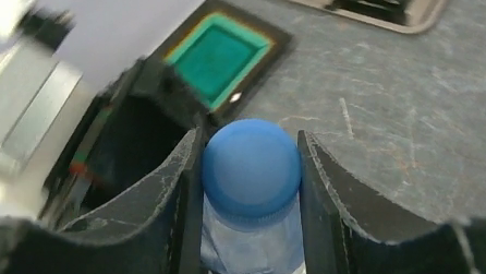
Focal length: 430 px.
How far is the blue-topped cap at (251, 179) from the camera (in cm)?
13.4
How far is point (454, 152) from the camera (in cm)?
52.7
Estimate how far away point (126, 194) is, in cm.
9.2
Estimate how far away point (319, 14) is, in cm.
72.0
